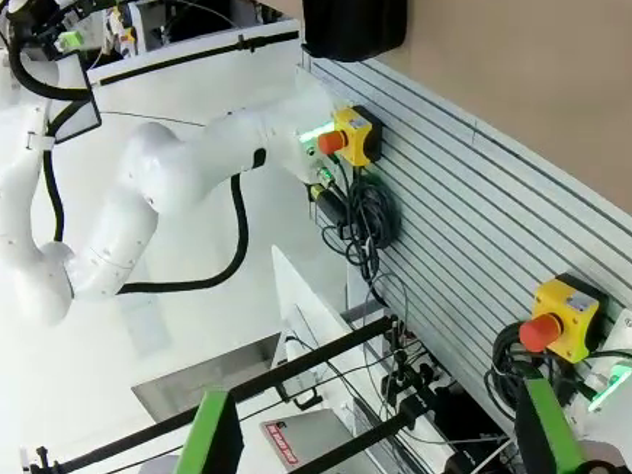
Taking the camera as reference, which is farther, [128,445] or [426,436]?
[426,436]

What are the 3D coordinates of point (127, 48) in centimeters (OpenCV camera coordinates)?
(-121.8, -118.7, 307.6)

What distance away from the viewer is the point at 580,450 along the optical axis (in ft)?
0.314

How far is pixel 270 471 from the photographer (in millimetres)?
1590

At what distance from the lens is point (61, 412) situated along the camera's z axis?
1831 mm

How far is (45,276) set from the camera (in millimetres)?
890

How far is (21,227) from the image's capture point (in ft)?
2.836

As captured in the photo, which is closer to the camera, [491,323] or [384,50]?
[384,50]

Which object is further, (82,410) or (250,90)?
(82,410)

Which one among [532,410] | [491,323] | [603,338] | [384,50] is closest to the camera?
[532,410]

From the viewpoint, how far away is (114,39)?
323.2cm

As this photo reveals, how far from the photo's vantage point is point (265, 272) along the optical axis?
6.217ft

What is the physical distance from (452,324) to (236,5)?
3.072m

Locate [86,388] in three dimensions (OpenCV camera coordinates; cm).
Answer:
(-88.2, 56.6, 182.4)

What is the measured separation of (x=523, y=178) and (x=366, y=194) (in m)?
0.392

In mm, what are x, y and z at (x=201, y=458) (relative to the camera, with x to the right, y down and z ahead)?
(-26, 48, 107)

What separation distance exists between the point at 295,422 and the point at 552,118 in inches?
48.14

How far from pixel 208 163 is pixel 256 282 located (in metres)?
1.040

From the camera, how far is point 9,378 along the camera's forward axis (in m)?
1.677

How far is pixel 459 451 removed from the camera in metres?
0.883

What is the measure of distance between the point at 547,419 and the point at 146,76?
4.135 ft

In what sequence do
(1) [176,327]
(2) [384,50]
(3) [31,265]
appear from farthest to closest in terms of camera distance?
(1) [176,327], (3) [31,265], (2) [384,50]

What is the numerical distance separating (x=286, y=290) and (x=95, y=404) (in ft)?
3.475
